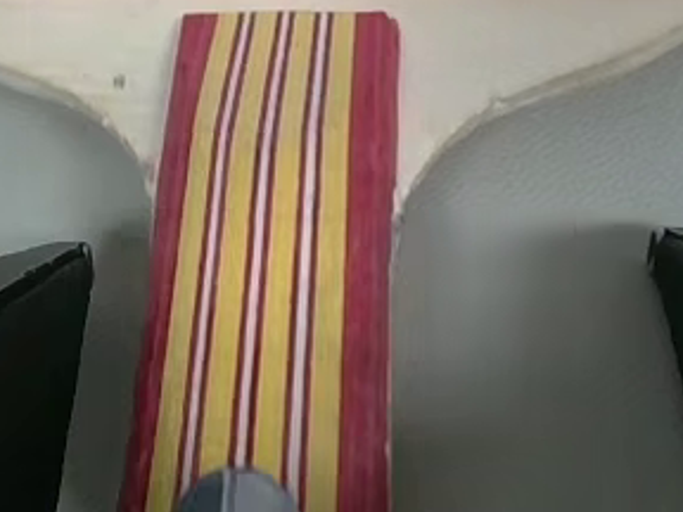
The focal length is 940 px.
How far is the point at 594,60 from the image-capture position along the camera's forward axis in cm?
10.9

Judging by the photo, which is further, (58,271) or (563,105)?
(563,105)

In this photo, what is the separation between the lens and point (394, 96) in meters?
0.10

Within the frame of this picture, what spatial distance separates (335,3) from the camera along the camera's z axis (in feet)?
0.34

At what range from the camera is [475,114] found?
3.96 inches

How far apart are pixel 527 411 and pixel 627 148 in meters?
0.04

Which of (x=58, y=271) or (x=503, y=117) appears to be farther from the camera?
(x=503, y=117)

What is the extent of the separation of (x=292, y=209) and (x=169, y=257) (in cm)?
1.3

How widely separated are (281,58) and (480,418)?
45 millimetres

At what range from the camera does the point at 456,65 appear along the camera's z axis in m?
0.10

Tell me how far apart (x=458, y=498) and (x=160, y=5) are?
0.06m

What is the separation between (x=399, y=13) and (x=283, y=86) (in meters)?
0.02

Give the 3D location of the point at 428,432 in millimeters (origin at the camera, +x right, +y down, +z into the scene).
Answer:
(9, 19, 105)

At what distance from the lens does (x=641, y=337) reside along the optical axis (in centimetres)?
10.9

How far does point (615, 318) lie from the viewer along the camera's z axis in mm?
110

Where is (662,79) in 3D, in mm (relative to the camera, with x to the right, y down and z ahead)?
(41, -23, 122)

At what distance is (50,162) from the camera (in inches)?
4.86

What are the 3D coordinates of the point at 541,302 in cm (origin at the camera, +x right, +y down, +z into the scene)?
(2.3, 0.5, 11.1)

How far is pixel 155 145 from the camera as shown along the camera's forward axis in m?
0.10
